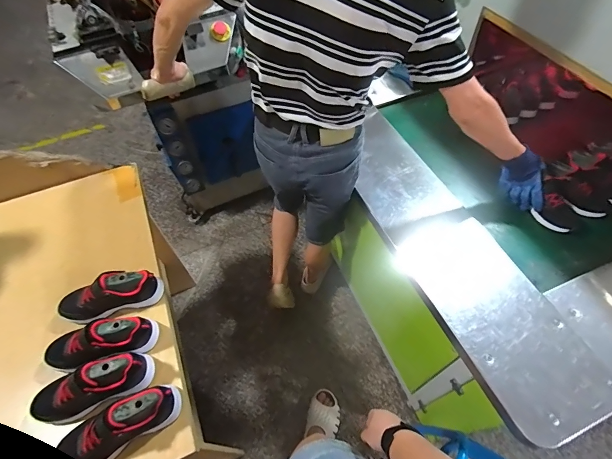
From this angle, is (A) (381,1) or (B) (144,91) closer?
(A) (381,1)

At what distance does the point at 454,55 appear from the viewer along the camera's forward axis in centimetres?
69.1

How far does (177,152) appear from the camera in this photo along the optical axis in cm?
145.1

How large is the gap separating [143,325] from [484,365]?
2.311 ft

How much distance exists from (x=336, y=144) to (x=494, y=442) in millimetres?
1239

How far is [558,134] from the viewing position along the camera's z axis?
1.305m

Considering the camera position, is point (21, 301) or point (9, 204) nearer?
point (21, 301)

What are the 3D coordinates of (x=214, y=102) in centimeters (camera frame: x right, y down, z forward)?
(-36.0, -50.2, 136.2)

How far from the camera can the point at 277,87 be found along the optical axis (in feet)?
2.361

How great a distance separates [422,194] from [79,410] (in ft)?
3.125

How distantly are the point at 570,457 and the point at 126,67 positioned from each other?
195.9cm

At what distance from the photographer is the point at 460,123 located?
0.763 m

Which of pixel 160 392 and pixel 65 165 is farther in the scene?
pixel 65 165

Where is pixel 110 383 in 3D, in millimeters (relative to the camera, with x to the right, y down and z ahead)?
(-356, 282, 631)

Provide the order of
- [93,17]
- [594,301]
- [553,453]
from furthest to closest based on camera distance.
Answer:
1. [553,453]
2. [93,17]
3. [594,301]

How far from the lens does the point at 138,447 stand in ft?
2.078

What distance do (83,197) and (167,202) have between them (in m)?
1.003

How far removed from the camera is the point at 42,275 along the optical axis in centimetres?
86.6

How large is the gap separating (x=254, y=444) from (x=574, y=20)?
1.641 metres

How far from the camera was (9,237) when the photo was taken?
92.1cm

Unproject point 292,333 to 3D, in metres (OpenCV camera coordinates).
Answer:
(-0.059, 0.439, 1.454)

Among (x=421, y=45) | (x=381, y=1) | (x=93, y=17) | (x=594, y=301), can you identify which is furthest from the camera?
(x=93, y=17)

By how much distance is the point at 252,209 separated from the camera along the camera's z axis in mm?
1924
